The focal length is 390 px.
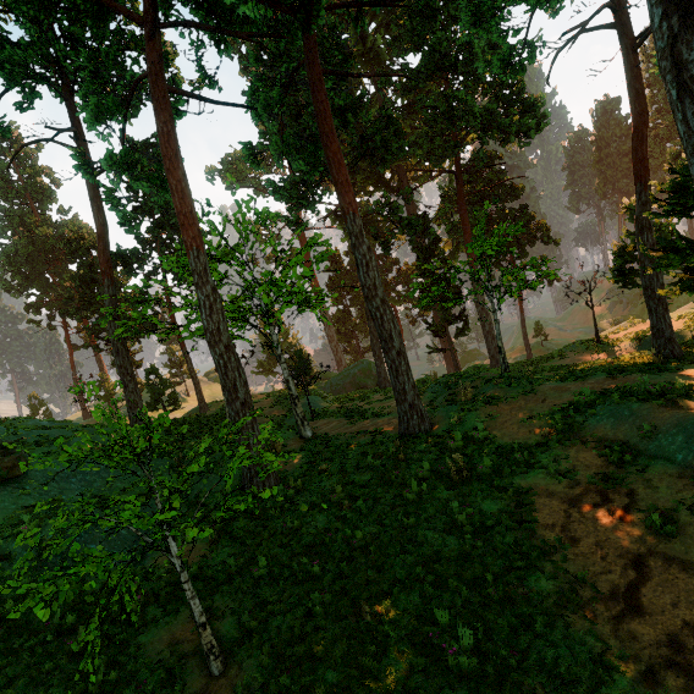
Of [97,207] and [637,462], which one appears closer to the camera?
[637,462]

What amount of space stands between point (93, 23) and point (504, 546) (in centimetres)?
2406

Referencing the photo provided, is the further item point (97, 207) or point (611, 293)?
point (611, 293)

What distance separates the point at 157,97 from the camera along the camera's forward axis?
13491 millimetres

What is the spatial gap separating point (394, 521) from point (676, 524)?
223 inches

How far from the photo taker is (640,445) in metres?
10.2

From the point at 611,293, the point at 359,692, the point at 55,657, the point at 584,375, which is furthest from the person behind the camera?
the point at 611,293

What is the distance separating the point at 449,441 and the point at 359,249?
7811 millimetres

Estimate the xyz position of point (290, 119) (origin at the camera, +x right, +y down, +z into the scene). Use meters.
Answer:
(-4.13, -16.41, 27.54)

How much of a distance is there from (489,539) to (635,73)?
18.6m

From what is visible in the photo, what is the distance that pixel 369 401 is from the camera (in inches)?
1007

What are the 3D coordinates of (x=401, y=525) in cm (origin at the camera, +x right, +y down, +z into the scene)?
(133, 446, 995)

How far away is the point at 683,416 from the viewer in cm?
993

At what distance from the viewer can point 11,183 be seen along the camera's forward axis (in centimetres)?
4994

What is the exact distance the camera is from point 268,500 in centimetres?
1346

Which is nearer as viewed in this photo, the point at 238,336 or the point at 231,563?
the point at 231,563

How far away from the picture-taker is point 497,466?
1148cm

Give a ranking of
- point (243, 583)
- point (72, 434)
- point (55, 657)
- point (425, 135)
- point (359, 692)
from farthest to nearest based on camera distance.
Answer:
1. point (425, 135)
2. point (72, 434)
3. point (243, 583)
4. point (55, 657)
5. point (359, 692)

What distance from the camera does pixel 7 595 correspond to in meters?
9.39

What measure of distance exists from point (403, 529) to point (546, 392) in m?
8.57

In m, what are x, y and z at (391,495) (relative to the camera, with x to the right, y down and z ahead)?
(1.29, 4.36, 11.71)

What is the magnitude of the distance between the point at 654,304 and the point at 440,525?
15.0m

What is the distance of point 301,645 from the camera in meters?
7.27
